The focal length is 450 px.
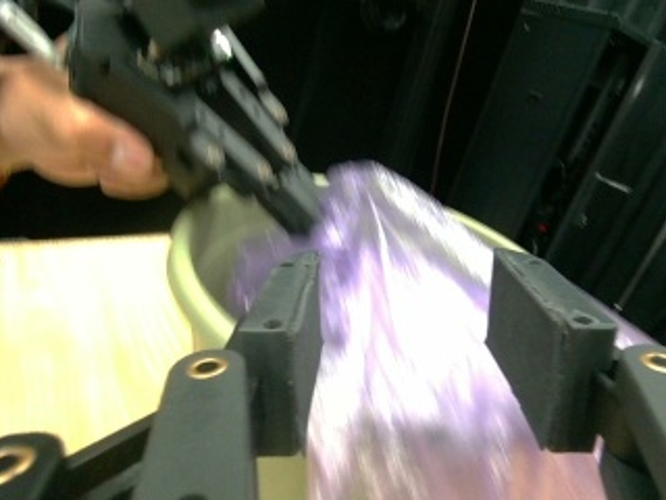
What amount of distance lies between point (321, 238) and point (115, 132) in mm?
94

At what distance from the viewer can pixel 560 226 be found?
4.925ft

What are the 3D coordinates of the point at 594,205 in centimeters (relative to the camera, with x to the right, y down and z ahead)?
(88.7, -15.2, 146.8)

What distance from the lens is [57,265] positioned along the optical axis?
48.7 centimetres

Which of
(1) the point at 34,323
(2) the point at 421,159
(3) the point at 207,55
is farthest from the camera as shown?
(2) the point at 421,159

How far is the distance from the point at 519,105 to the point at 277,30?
2.628ft

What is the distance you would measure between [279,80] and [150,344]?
1114mm

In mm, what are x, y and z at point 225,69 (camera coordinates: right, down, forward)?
(-50, -85, 217)

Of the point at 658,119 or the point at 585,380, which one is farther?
the point at 658,119

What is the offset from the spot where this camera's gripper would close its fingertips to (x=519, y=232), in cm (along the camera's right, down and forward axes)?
(65.3, -7.0, 146.8)

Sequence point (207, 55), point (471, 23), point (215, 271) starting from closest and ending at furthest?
point (207, 55)
point (215, 271)
point (471, 23)

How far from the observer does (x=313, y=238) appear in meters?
0.21

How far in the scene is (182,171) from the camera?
19.3cm

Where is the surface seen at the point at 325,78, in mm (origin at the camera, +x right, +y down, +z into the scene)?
(-20, -535, 1412)

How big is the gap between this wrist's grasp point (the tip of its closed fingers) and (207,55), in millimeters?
151

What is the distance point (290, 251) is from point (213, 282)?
0.198 ft

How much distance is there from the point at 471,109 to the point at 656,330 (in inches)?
48.79

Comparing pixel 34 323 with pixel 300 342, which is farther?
pixel 34 323

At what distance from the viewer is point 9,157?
234 mm

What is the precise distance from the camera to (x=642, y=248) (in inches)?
72.39

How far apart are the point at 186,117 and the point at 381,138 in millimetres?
1477

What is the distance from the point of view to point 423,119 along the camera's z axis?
60.25 inches

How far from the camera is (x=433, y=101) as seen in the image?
1.51 m

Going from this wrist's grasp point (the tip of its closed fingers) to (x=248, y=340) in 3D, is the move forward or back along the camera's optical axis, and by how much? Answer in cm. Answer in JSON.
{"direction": "back", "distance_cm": 4.1}

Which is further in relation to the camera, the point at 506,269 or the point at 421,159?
the point at 421,159

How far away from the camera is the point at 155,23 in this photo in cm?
17.7

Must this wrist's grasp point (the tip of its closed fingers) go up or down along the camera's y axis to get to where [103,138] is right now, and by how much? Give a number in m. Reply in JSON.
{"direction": "up", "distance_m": 0.051}
